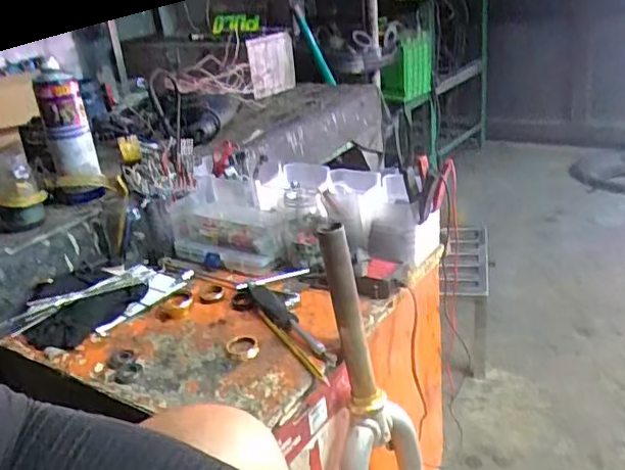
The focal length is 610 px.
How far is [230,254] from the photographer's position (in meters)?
0.863

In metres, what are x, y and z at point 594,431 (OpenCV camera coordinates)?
(0.541, 0.377, 1.165)

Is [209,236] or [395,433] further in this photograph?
[209,236]

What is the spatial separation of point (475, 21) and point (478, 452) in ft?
4.543

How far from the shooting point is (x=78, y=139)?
939 mm

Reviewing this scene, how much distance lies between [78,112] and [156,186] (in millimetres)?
170

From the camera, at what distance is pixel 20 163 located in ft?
2.845

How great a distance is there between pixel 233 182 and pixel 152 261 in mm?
169

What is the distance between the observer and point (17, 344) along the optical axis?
732mm

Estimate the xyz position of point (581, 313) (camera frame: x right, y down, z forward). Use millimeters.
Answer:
(716, 208, 1618)

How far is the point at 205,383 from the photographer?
642 millimetres

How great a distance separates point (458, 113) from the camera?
8.379 feet

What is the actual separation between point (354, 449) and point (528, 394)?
0.767 m

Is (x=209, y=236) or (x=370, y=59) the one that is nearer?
(x=209, y=236)

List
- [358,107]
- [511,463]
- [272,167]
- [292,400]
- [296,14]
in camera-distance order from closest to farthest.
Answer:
1. [292,400]
2. [272,167]
3. [511,463]
4. [358,107]
5. [296,14]

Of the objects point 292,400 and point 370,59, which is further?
point 370,59

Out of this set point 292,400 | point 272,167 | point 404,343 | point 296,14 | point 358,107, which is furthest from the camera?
point 296,14

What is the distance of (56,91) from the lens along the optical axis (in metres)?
0.894

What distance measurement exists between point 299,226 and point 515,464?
0.641 m

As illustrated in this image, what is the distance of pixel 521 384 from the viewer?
52.65 inches

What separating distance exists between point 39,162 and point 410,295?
26.81 inches

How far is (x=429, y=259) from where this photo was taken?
826mm

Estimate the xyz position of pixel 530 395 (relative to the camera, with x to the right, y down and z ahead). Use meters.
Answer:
(0.468, 0.345, 1.304)
